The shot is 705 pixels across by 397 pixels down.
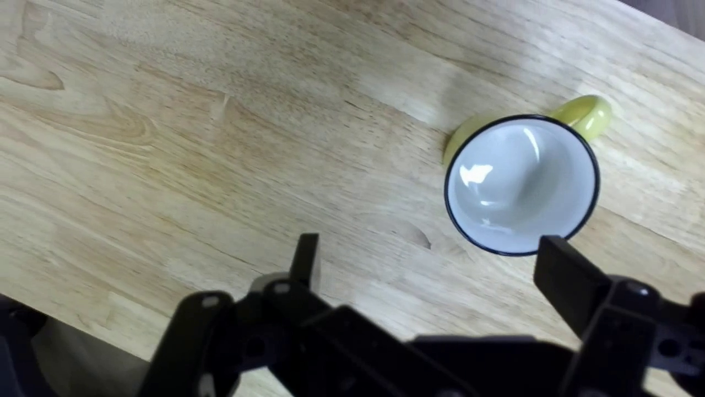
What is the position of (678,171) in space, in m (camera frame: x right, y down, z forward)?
(0.263, -0.024, 0.328)

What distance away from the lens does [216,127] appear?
0.368 m

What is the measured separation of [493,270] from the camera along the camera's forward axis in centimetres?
37.6

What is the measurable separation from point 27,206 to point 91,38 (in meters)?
0.195

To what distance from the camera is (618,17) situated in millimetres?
302

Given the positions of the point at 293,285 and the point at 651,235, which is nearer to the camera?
the point at 293,285

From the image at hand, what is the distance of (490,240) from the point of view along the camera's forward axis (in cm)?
28.5

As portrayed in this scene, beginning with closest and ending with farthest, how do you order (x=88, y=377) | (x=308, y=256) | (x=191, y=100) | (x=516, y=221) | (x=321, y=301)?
(x=321, y=301)
(x=308, y=256)
(x=516, y=221)
(x=191, y=100)
(x=88, y=377)

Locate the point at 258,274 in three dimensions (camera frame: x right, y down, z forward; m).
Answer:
(-0.097, 0.075, 0.411)

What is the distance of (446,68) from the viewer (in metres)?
0.328

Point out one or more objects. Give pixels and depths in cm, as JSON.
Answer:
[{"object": "cup", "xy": [521, 184], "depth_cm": 33.9}]

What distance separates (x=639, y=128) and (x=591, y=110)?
0.317ft

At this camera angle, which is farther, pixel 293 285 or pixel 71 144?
pixel 71 144

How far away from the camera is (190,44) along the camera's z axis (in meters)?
0.348

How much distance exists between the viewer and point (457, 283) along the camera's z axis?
0.385 metres

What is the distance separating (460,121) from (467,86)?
2.8 cm

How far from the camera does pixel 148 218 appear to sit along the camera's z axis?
0.407 metres

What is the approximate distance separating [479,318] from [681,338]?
0.966 ft
